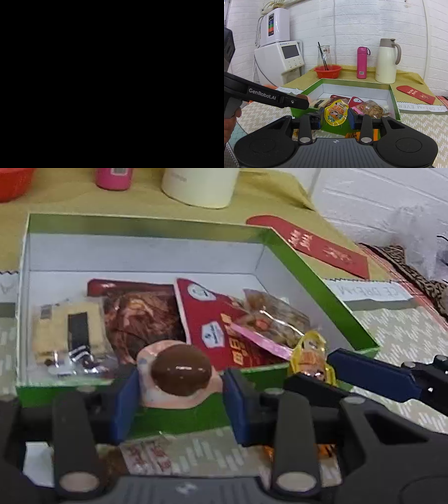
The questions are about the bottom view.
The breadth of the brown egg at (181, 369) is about 2.3 centimetres.
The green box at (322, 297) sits 35.2 centimetres from the camera.
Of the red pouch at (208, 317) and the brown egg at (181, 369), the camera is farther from the red pouch.
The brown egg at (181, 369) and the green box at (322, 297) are 24.9 centimetres apart.
